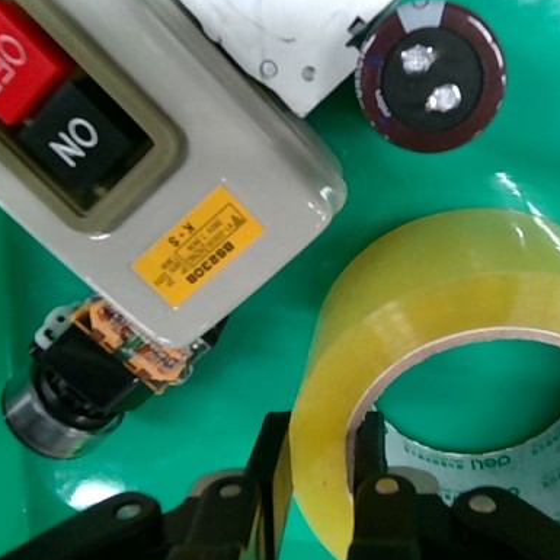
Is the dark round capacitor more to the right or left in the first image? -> right
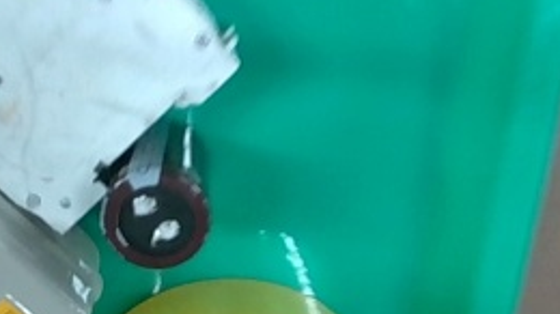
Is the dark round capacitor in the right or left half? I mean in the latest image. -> left
